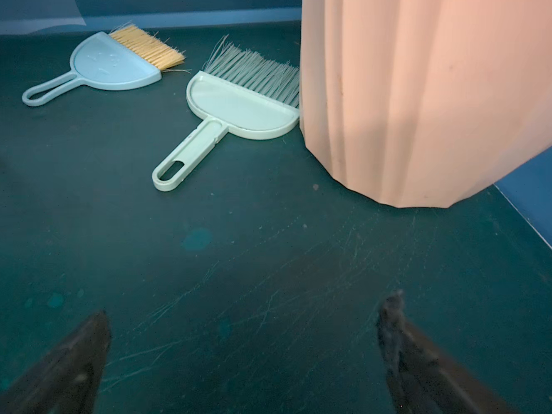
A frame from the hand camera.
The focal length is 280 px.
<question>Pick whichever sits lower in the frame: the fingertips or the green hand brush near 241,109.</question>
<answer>the fingertips</answer>
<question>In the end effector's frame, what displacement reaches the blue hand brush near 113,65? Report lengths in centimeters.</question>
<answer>left by 13.9 cm, up by 5.0 cm and forward by 25.7 cm</answer>
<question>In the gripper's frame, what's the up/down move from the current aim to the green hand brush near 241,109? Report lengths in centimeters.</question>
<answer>up by 2.0 cm</answer>
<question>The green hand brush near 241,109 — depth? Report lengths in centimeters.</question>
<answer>26.4 cm</answer>
